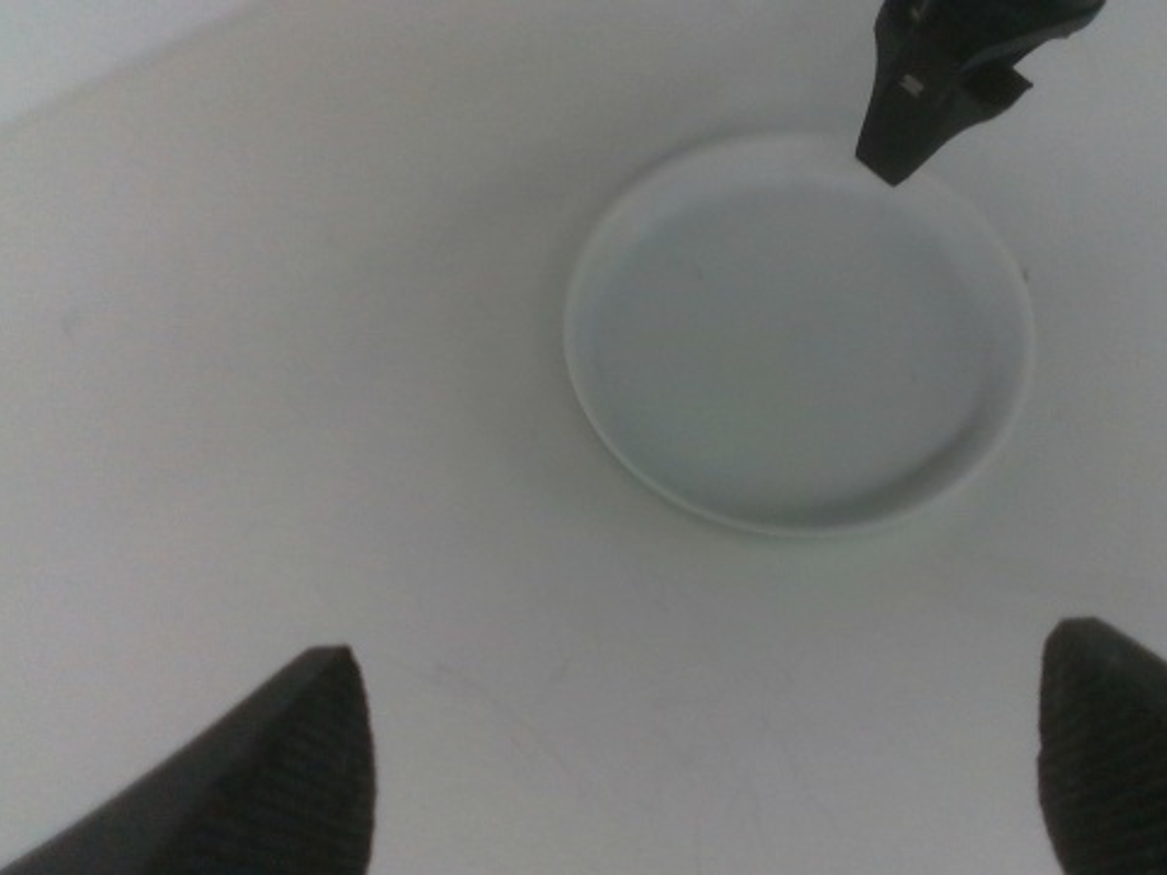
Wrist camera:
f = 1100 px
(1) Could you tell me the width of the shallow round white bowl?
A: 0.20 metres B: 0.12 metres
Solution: A
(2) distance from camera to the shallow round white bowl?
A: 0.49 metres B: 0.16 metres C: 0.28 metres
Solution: A
